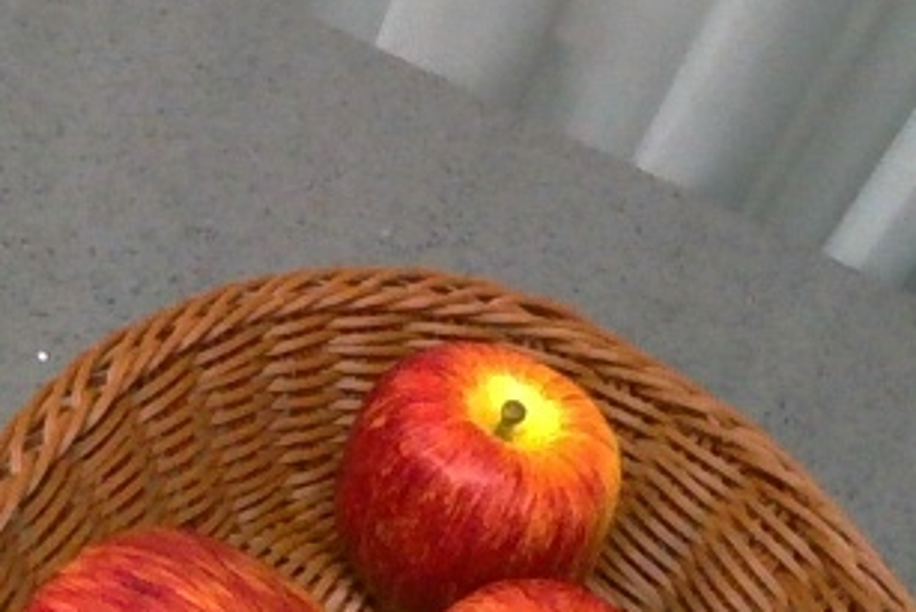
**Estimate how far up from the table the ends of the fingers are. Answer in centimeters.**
The drop is 21.6 cm.

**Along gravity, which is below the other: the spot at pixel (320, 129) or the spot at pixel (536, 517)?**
The spot at pixel (320, 129) is lower.

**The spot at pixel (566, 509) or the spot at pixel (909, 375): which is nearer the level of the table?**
It's the spot at pixel (909, 375).

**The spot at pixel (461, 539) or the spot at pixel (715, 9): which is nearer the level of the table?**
It's the spot at pixel (461, 539).

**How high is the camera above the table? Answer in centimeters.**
The camera is at 28.5 cm.

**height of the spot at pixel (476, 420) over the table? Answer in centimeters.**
It's 7.9 cm up.

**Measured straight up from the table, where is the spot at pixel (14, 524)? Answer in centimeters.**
Its height is 5.8 cm.

